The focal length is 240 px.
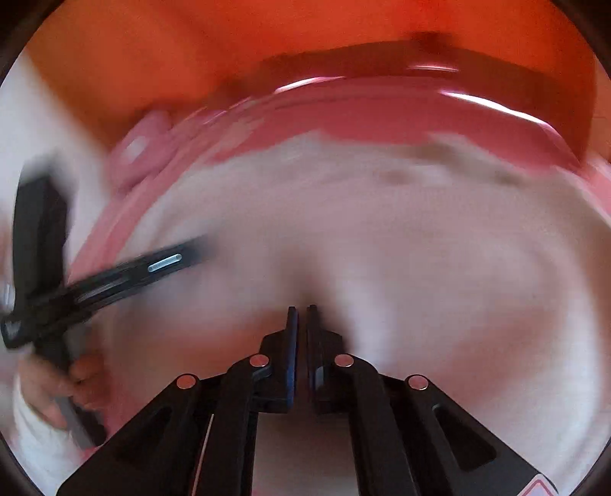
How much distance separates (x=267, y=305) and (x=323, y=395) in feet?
0.250

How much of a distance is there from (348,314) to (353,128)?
0.187 m

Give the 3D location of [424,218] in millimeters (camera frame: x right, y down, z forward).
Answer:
(78, -25, 139)

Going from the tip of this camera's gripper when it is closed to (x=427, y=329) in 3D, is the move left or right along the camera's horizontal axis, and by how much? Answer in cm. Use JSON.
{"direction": "right", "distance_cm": 6.1}

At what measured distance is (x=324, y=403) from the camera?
0.214 feet

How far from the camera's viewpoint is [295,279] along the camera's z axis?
14.2 centimetres

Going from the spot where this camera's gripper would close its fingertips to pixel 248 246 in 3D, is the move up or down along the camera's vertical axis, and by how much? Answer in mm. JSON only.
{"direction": "up", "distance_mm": 44}

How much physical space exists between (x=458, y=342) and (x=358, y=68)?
0.349 metres

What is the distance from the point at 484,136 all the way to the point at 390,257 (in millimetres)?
172

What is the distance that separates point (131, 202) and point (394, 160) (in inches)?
16.87

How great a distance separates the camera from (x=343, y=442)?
85 mm

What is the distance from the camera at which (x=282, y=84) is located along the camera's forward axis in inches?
12.51

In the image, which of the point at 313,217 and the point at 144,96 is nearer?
the point at 313,217

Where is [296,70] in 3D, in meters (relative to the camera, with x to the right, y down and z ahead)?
(-0.014, -0.290, 0.283)

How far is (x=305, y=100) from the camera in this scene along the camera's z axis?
0.926 feet

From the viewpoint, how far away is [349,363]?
3.00 inches

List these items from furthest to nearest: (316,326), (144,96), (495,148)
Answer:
(144,96)
(495,148)
(316,326)

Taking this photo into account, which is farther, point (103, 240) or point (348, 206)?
point (103, 240)

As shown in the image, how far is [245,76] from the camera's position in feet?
0.966

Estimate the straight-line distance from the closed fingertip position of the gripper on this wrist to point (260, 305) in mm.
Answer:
30

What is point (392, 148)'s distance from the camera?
182 mm

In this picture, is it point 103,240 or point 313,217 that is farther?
point 103,240

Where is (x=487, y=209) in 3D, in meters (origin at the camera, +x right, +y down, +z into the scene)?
(0.127, -0.033, 0.127)

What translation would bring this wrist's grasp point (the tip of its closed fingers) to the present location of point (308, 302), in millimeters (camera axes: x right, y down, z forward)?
(0, -11, 1)

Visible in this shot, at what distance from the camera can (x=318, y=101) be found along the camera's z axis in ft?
0.886

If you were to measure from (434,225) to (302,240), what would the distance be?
88 mm

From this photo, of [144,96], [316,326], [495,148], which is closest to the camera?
[316,326]
